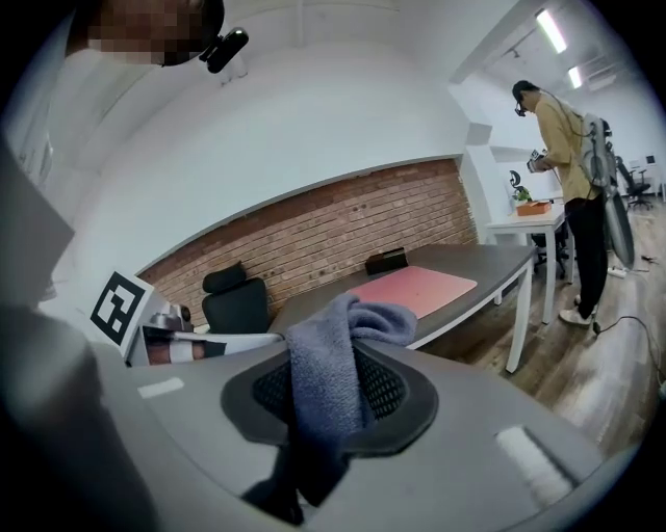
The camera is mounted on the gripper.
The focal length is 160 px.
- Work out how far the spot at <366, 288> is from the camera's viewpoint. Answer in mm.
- 766 mm
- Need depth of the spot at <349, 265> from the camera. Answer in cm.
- 114.3 cm
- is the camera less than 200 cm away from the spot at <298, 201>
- Yes
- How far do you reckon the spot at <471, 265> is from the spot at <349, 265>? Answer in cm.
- 76.5 cm
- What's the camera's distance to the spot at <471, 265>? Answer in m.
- 0.534 m
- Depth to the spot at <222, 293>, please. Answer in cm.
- 97.8 cm
